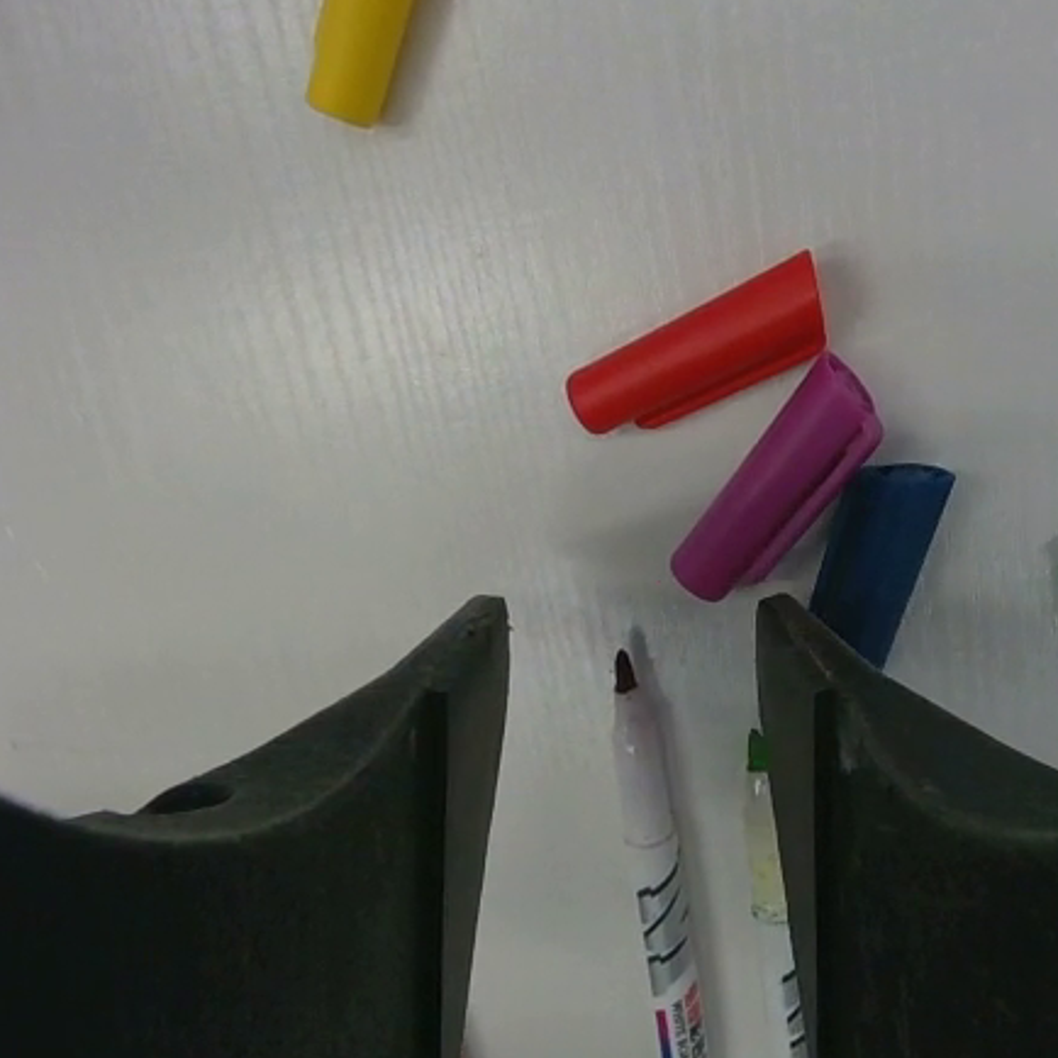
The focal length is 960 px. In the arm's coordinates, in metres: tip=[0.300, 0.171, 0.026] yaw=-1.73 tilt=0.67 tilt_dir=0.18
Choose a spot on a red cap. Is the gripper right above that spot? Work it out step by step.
Red cap: pixel (759, 330)
Where the gripper would land: (652, 588)
Gap right in the image ≈ 0.018 m
Gap up in the image ≈ 0.044 m
Image right, in the arm's axes = (cos(yaw), sin(yaw)) = (cos(-1.73), sin(-1.73)) = (-0.159, -0.987)
Image up, in the arm's axes = (-sin(yaw), cos(yaw)) = (0.987, -0.159)
Move = gap right × image right + gap up × image up = 0.018 × (-0.159, -0.987) + 0.044 × (0.987, -0.159) = (0.041, -0.025) m
Goal = tip + move = (0.300, 0.171) + (0.041, -0.025) = (0.341, 0.146) m
Distance to move = √(0.041² + (-0.025)²) = 0.048 m
Lined up (within 0.02 m)? 0.048 ≥ 0.02, so no
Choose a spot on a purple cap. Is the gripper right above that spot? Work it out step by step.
Purple cap: pixel (825, 430)
Where the gripper would land: (652, 588)
Gap right in the image ≈ 0.029 m
Gap up in the image ≈ 0.030 m
Image right, in the arm's axes = (cos(yaw), sin(yaw)) = (cos(-1.73), sin(-1.73)) = (-0.159, -0.987)
Image up, in the arm's axes = (-sin(yaw), cos(yaw)) = (0.987, -0.159)
Move = gap right × image right + gap up × image up = 0.029 × (-0.159, -0.987) + 0.030 × (0.987, -0.159) = (0.025, -0.033) m
Goal = tip + move = (0.300, 0.171) + (0.025, -0.033) = (0.325, 0.138) m
Distance to move = √(0.025² + (-0.033)²) = 0.041 m
Lined up (within 0.02 m)? 0.041 ≥ 0.02, so no
